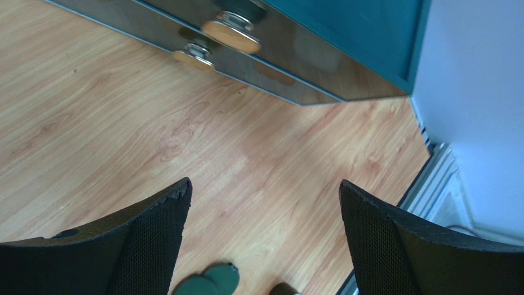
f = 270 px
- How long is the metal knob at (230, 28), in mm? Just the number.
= 33
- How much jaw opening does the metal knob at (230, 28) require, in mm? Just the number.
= 21
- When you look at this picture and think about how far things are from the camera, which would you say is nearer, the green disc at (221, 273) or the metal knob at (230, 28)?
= metal knob
